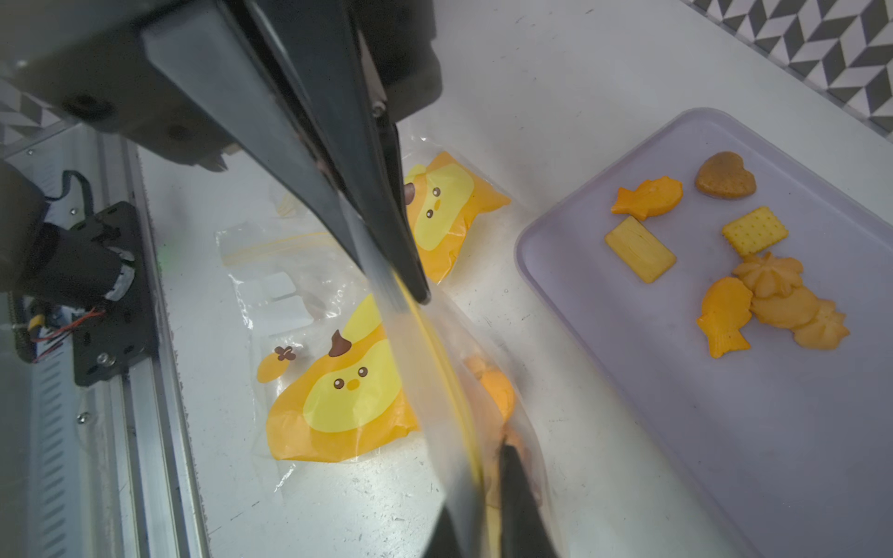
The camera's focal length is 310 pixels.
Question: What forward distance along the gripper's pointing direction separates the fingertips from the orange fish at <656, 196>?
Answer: around 0.246 metres

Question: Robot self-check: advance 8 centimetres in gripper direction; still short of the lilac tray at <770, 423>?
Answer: yes

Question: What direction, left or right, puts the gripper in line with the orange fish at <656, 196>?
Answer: right

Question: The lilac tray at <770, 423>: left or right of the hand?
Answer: right

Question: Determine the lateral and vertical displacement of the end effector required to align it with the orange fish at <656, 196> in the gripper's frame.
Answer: 0.180 metres to the right and 0.028 metres up

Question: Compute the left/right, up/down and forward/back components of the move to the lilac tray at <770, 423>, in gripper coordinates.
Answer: 0.226 metres to the right, 0.102 metres down and 0.108 metres forward

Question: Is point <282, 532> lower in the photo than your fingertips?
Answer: yes

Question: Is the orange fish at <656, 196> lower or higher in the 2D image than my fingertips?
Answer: higher

